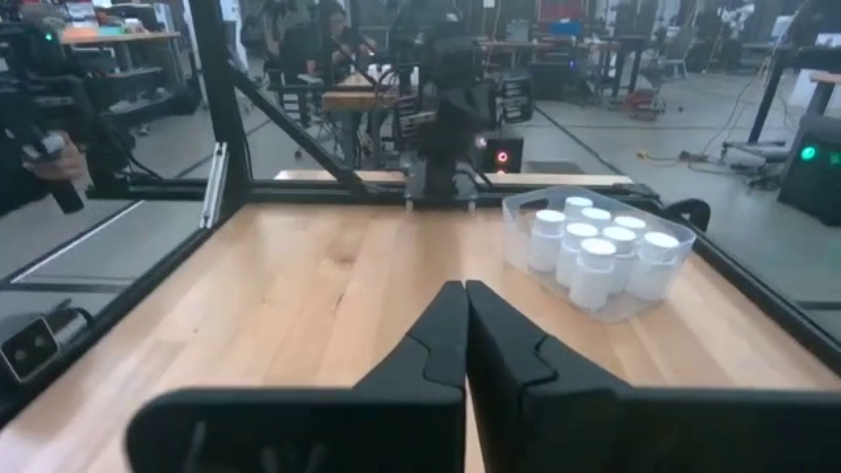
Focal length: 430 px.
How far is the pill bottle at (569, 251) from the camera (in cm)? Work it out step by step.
Physical span ~ 6.9 cm
Edge pixels: (556, 275), (585, 223)
Apparent span = sqrt((585 - 556)**2 + (275 - 223)**2) = 60 px
Depth = focal length * physical span / apparent span = 430 * 6.9 / 60 = 49.5 cm
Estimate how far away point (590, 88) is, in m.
4.95
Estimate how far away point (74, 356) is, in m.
0.41
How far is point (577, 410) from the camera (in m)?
0.04
